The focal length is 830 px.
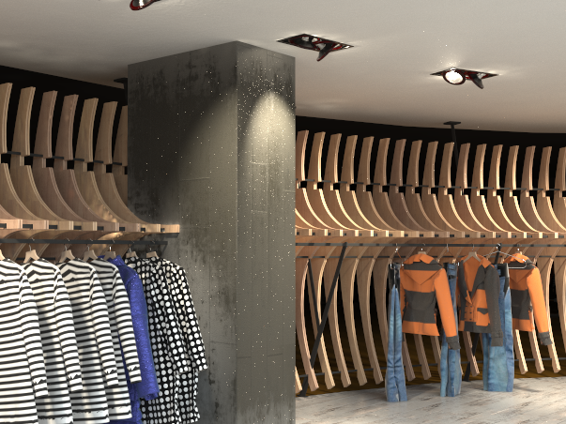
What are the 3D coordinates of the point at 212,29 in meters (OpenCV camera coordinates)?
(-0.45, -1.16, 5.33)

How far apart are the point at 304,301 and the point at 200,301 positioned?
627 inches

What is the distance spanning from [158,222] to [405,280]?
2.94m

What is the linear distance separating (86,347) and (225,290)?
1015 mm

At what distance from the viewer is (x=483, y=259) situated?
26.1 ft

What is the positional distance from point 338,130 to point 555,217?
2.95m

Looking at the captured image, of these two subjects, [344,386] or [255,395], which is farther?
[344,386]

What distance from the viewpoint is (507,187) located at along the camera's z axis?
361 inches

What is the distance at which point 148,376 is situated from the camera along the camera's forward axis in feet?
17.1

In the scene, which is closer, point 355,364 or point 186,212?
point 186,212

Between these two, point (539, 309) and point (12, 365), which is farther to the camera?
point (539, 309)

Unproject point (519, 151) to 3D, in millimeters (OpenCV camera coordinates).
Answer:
(3618, -923, 12851)

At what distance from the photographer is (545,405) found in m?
7.37

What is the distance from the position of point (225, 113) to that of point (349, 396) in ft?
11.1

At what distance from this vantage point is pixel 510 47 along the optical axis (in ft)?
19.1

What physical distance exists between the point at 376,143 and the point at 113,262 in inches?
273

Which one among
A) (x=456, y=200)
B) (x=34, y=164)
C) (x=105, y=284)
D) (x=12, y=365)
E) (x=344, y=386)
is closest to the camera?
(x=12, y=365)

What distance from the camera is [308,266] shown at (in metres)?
7.79

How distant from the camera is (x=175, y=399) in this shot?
5.37 metres

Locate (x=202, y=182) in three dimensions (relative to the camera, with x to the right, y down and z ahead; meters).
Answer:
(-0.56, -0.20, 5.76)

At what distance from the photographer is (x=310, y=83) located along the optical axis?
7012mm

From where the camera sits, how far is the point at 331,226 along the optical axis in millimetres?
7821

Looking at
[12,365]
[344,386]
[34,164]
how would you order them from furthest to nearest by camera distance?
1. [344,386]
2. [34,164]
3. [12,365]
